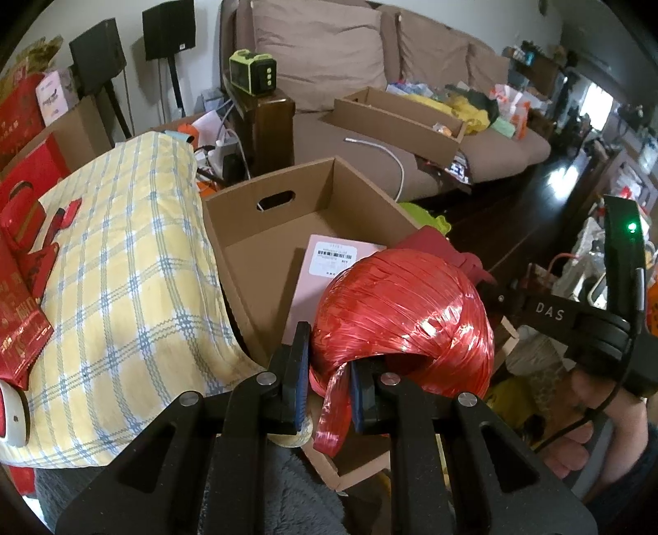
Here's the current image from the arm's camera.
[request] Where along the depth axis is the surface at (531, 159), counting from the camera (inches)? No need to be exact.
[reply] 38in
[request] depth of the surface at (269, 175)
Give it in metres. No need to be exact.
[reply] 0.37m
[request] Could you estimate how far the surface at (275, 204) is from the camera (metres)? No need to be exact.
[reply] 0.43m
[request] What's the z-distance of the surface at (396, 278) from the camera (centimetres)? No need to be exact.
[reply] 10cm
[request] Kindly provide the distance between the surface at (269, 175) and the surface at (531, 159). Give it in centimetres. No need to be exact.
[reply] 142cm
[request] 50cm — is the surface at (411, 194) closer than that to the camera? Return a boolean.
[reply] false
